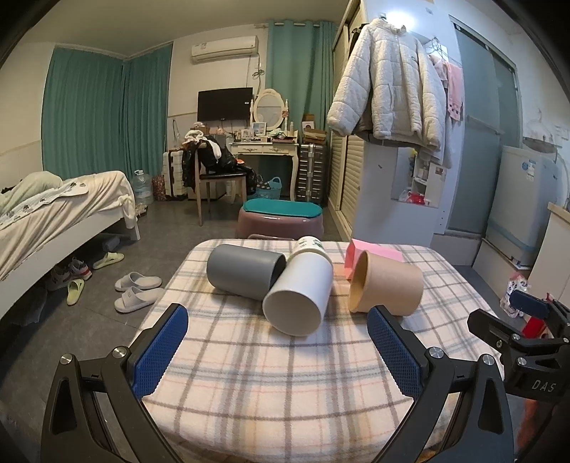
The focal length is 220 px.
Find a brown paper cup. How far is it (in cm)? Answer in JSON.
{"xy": [386, 285], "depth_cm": 24.2}
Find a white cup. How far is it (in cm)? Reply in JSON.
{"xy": [297, 297], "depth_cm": 22.7}
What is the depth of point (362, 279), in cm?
30.8
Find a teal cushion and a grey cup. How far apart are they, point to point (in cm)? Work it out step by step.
Teal cushion: pixel (283, 208), depth ≈ 85.2 cm
Grey cup: pixel (246, 271), depth ≈ 28.4 cm
Gap across the image ≈ 18.8 cm
Depth gap = 85.2 - 28.4 = 56.8 cm
Total distance = √(gap across the image² + depth gap²) = √(18.8² + 56.8²) = 59.8 cm
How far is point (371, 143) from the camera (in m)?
1.05
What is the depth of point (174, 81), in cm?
222.8
